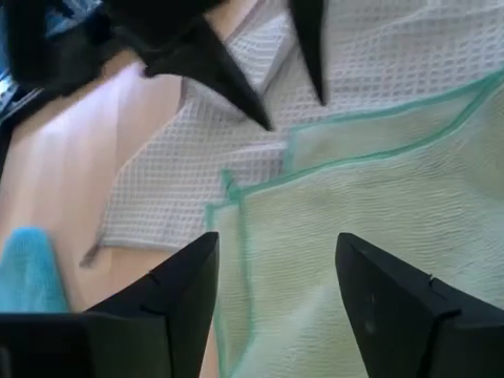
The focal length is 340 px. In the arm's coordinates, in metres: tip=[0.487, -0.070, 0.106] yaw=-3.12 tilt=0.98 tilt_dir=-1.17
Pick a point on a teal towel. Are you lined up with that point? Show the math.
Teal towel: at (21, 288)
Where the gripper would land if lowered straight down: (361, 310)
Gap right in the image ≈ -0.324 m
Gap up in the image ≈ 0.050 m
Image right, in the arm's axes = (cos(yaw), sin(yaw)) = (cos(-3.12), sin(-3.12)) = (-1.000, -0.022)
Image up, in the arm's axes = (-sin(yaw), cos(yaw)) = (0.022, -1.000)
Move = gap right * image right + gap up * image up = -0.324 * (-1.000, -0.022) + 0.050 * (0.022, -1.000) = (0.325, -0.043) m
New position = tip + move = (0.487, -0.070) + (0.325, -0.043) = (0.812, -0.113) m
Length of the move = sqrt(0.325^2 + (-0.043)^2) = 0.328 m
Lined up (within 0.02 m)? 0.328 >= 0.02, so no
